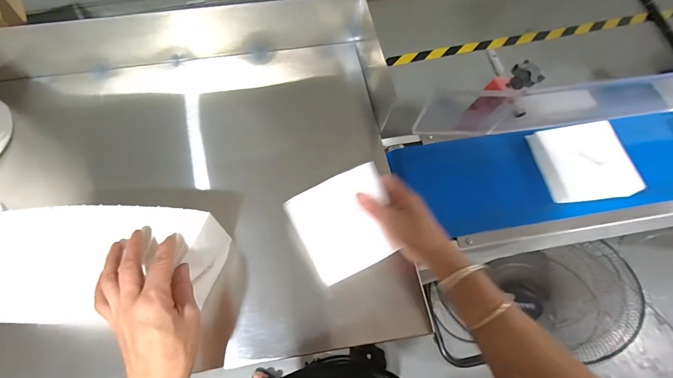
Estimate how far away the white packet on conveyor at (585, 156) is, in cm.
52.1
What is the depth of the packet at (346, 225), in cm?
43.1
